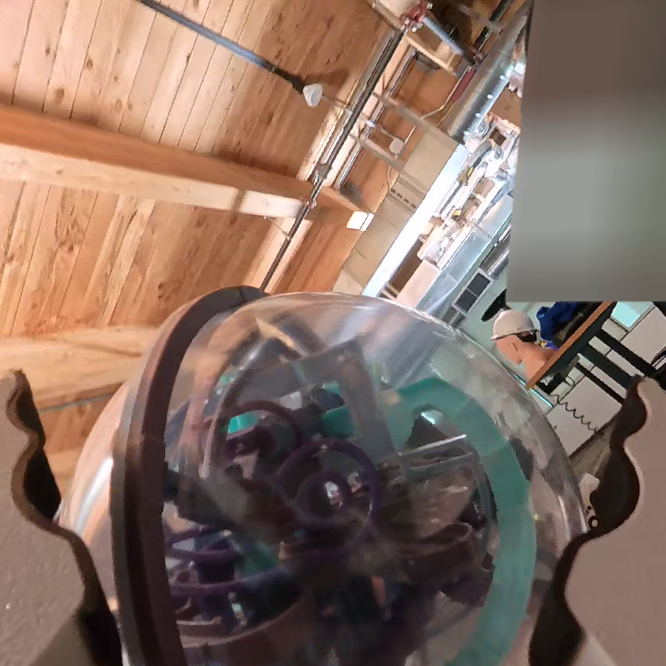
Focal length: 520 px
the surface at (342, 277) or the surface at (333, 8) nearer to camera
The surface at (333, 8).
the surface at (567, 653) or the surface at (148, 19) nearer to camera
The surface at (567, 653).
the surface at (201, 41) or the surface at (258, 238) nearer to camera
The surface at (201, 41).
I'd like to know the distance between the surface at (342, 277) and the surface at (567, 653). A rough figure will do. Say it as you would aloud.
Fourteen feet.
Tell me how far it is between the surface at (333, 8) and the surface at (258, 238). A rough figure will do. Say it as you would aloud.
Five feet.
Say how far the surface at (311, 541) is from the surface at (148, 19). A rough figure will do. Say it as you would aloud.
Nine feet.
